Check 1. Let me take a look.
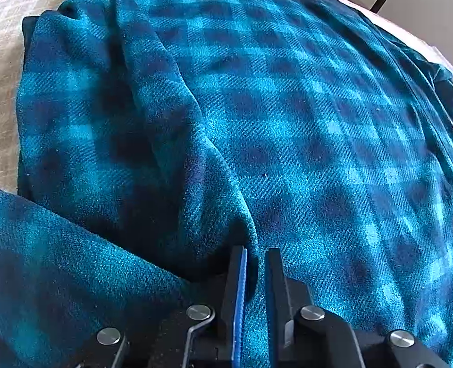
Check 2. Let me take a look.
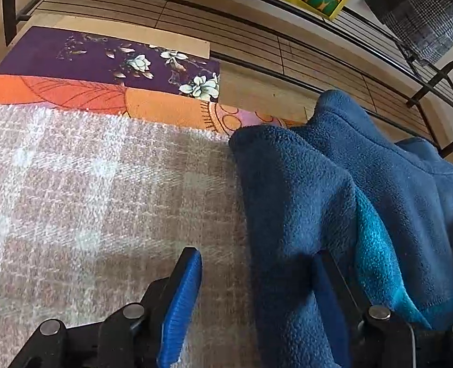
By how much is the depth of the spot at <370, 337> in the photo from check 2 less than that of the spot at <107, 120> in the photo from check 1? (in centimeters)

11.1 centimeters.

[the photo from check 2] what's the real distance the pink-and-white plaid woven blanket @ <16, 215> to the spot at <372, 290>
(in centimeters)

17.6 centimeters.

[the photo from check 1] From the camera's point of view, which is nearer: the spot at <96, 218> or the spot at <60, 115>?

The spot at <96, 218>.

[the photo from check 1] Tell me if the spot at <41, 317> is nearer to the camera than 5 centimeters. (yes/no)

No.

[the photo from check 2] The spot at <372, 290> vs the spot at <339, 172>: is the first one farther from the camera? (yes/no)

No.

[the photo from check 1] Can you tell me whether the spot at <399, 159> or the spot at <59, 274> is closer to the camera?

The spot at <59, 274>.

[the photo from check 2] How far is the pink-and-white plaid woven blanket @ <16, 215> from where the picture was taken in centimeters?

11.4 centimeters.

